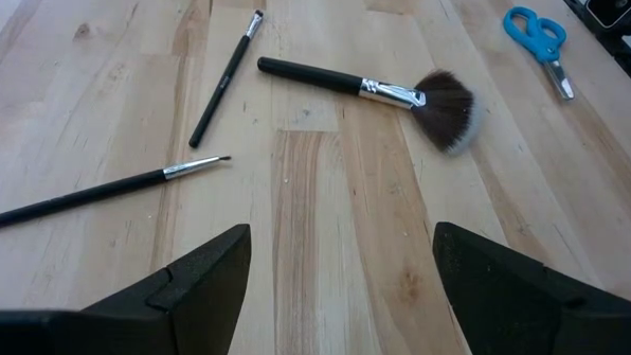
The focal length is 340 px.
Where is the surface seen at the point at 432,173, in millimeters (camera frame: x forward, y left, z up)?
(207, -70, 3)

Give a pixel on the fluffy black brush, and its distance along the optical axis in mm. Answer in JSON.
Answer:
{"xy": [367, 89], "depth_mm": 226}

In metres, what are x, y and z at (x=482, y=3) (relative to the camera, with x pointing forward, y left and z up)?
(0.333, -0.163, 0.170)

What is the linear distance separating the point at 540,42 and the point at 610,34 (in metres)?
0.086

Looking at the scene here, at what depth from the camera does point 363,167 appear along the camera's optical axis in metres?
0.201

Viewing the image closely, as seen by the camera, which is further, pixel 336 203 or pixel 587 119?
pixel 587 119

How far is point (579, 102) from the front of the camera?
0.268 metres

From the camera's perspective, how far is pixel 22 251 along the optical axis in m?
0.148

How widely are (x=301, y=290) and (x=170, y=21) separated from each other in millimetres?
214

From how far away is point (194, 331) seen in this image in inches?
2.64

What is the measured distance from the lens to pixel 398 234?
0.593 feet

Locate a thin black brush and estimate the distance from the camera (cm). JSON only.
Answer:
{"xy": [98, 190], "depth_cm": 16.5}

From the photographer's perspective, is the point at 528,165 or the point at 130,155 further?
the point at 528,165

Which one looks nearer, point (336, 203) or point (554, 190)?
point (336, 203)

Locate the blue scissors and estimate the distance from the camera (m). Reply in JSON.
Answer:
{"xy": [537, 40], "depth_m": 0.296}

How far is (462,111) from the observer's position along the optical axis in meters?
0.219

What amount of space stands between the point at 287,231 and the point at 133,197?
3.09 inches

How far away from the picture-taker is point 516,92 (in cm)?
26.3

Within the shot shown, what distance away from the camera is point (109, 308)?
57mm

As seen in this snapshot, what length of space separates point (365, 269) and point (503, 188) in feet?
0.350
